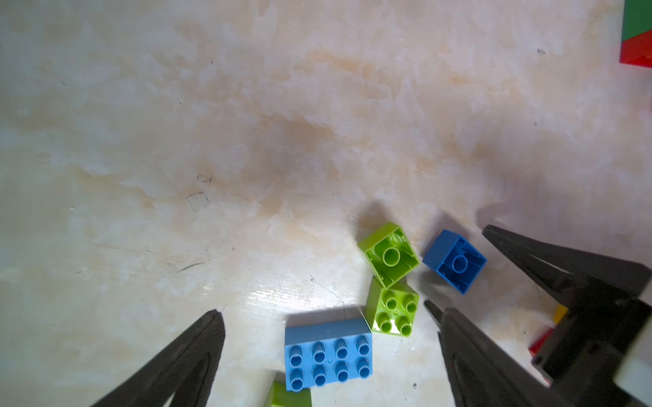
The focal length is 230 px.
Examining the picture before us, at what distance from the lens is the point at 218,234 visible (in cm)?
16.3

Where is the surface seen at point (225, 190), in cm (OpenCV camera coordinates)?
(-7.3, -0.3, 16.2)

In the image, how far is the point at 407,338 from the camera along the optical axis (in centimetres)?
19.5

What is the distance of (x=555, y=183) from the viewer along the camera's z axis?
0.689 ft

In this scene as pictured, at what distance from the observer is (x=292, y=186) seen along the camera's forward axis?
0.169 m

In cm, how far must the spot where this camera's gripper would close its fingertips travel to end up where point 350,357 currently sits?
9.4

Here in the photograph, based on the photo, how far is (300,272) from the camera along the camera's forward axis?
0.574 feet

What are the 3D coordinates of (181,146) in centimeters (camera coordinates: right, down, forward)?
(-10.0, -3.1, 15.5)

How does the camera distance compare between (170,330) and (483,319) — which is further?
(483,319)

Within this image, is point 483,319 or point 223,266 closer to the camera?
point 223,266

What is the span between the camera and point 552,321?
0.220m

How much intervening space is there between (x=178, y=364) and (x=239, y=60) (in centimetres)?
16.3

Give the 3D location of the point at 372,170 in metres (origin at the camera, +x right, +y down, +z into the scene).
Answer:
(0.034, -0.019, 0.179)

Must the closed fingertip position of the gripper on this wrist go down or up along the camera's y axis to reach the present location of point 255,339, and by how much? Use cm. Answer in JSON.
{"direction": "down", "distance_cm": 5.2}

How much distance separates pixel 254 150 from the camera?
0.163 metres

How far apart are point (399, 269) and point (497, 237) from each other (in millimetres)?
85

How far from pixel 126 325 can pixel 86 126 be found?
126 mm

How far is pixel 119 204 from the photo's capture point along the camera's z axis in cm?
15.1

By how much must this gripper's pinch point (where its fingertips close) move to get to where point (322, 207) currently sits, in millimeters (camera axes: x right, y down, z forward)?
(-4, -42, 79)

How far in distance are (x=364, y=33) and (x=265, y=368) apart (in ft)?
0.823

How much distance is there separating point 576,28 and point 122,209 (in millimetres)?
393

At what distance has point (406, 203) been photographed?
186mm

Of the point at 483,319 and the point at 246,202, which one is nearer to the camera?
the point at 246,202

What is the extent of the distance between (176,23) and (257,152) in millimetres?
93

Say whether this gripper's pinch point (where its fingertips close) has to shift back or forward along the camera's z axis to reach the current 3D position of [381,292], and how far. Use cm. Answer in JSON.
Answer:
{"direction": "forward", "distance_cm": 7.2}
